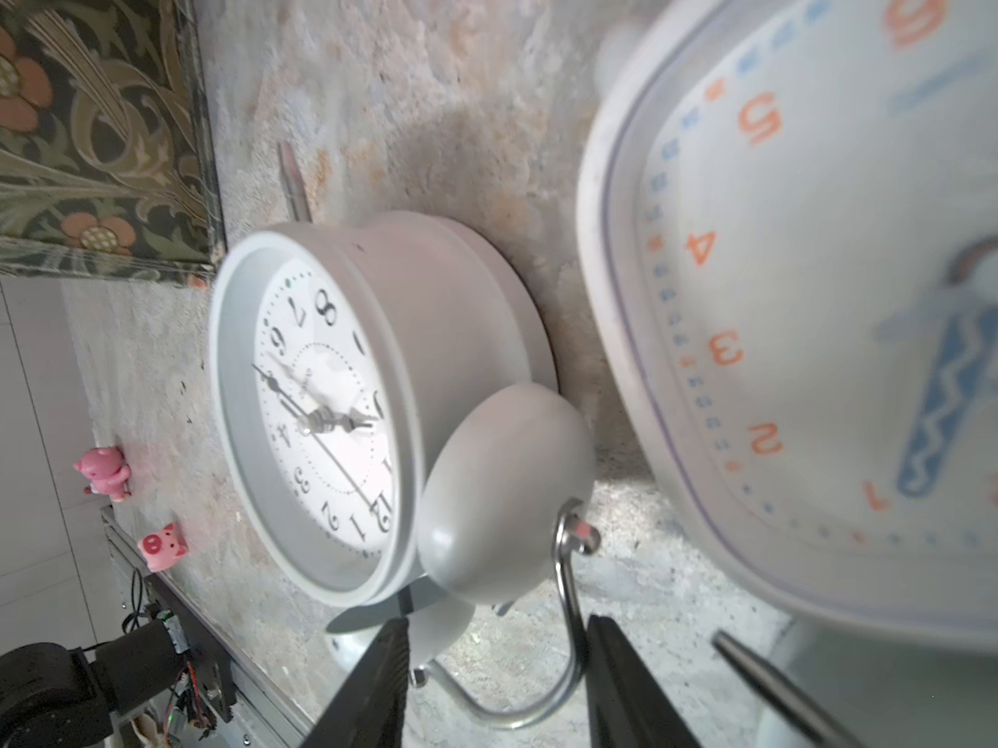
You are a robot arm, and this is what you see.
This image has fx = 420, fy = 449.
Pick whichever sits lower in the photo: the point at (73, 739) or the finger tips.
In the photo, the point at (73, 739) appears lower than the finger tips.
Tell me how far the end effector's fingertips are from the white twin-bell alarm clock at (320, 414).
Around 7.9 centimetres to the white twin-bell alarm clock at (320, 414).
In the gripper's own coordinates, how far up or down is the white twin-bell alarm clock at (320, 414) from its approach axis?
The up/down offset of the white twin-bell alarm clock at (320, 414) from the tool axis, in the gripper's own frame, is 2.4 centimetres up.
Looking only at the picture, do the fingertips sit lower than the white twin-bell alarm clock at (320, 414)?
Yes.
